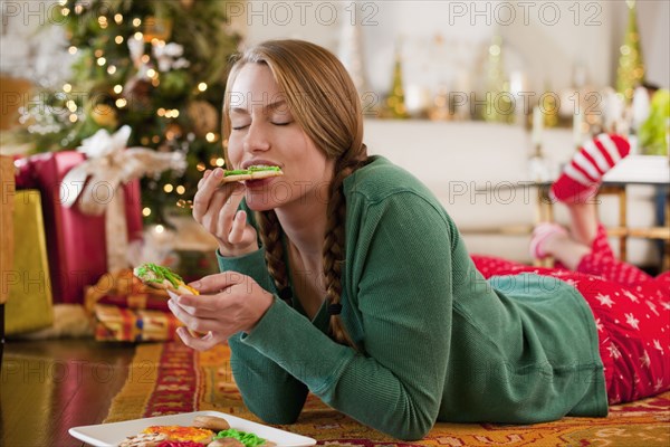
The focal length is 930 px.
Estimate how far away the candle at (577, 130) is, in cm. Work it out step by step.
Endpoints: (577, 108), (577, 147)
Actual size ≈ 18.4 cm
Size in pixels = 147 - 108 = 39 px
Distance from the camera = focal length · actual size / size in pixels = 930 · 18.4 / 39 = 438.8 cm
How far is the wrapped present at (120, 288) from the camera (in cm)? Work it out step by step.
Endpoints: (84, 297), (167, 294)
Actual size ≈ 26.9 cm
Size in pixels = √((167 - 84)² + (297 - 294)²) = 83 px
Distance from the camera = focal length · actual size / size in pixels = 930 · 26.9 / 83 = 301.4 cm
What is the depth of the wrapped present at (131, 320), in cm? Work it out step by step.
Endpoints: (93, 316), (179, 323)
Actual size ≈ 26.3 cm
Size in pixels = √((179 - 93)² + (323 - 316)²) = 86 px
Distance from the camera = focal length · actual size / size in pixels = 930 · 26.3 / 86 = 284.4 cm
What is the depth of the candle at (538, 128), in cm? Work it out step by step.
Endpoints: (538, 105), (536, 145)
Actual size ≈ 18.8 cm
Size in pixels = √((538 - 536)² + (145 - 105)²) = 40 px
Distance from the camera = focal length · actual size / size in pixels = 930 · 18.8 / 40 = 437.1 cm
